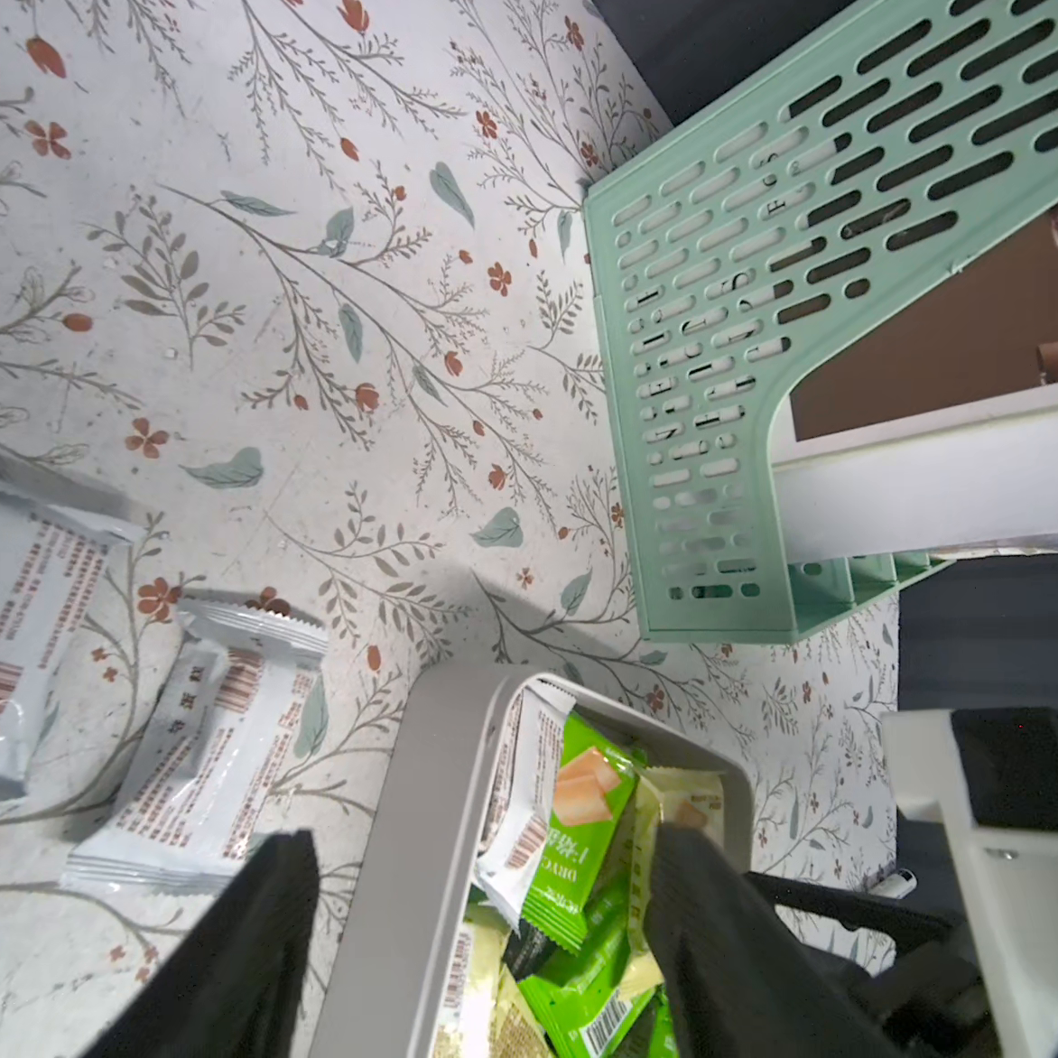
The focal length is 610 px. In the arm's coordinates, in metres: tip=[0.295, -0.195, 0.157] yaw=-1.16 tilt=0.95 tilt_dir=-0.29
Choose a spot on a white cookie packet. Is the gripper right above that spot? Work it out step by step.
White cookie packet: pixel (245, 672)
Going straight down, the gripper lands at: (209, 760)
Offset right in the picture ≈ 0.008 m
Offset up in the picture ≈ 0.024 m
Picture right, in the arm's axes = (cos(yaw), sin(yaw)) = (cos(-1.16), sin(-1.16)) = (0.399, -0.917)
Picture up, in the arm's axes = (-sin(yaw), cos(yaw)) = (0.917, 0.399)
Move = offset right × picture right + offset up × picture up = 0.008 × (0.399, -0.917) + 0.024 × (0.917, 0.399) = (0.025, 0.002) m
Goal = tip + move = (0.295, -0.195) + (0.025, 0.002) = (0.320, -0.193) m
Distance to move = √(0.025² + 0.002²) = 0.025 m
Lined up (within 0.02 m)? 0.025 ≥ 0.02, so no
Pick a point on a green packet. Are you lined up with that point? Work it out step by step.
Green packet: pixel (595, 781)
Going straight down, the gripper lands at: (209, 760)
Offset right in the picture ≈ 0.158 m
Offset up in the picture ≈ -0.023 m
Picture right, in the arm's axes = (cos(yaw), sin(yaw)) = (cos(-1.16), sin(-1.16)) = (0.399, -0.917)
Picture up, in the arm's axes = (-sin(yaw), cos(yaw)) = (0.917, 0.399)
Move = offset right × picture right + offset up × picture up = 0.158 × (0.399, -0.917) + (-0.023) × (0.917, 0.399) = (0.042, -0.154) m
Goal = tip + move = (0.295, -0.195) + (0.042, -0.154) = (0.337, -0.349) m
Distance to move = √(0.042² + (-0.154)²) = 0.160 m
Lined up (within 0.02 m)? 0.160 ≥ 0.02, so no
